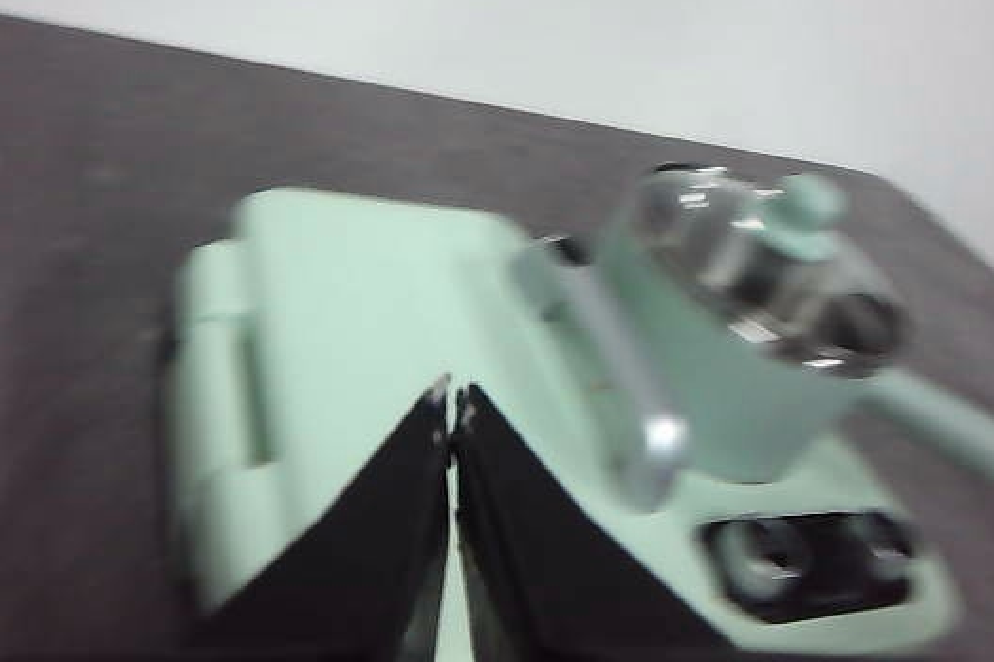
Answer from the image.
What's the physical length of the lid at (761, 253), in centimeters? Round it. 15
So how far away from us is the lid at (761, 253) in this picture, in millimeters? 436
